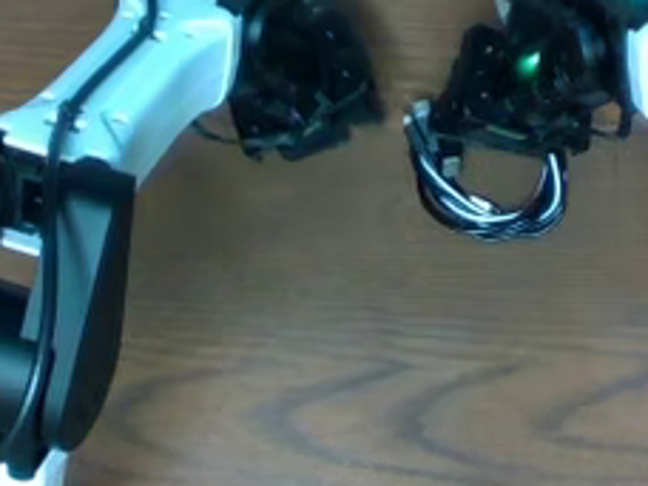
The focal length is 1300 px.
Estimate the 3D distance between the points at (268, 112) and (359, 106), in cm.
6.4
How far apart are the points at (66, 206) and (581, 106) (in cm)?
40.0
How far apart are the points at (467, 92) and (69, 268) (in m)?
0.377
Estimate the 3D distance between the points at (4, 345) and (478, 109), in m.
0.395
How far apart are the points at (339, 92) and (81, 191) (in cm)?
35.4
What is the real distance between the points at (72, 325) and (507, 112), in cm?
40.3
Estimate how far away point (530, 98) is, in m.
0.815
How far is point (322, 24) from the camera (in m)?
0.864
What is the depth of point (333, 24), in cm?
85.9
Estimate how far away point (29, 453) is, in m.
0.541
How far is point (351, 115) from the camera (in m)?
0.861
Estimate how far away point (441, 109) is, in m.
0.916
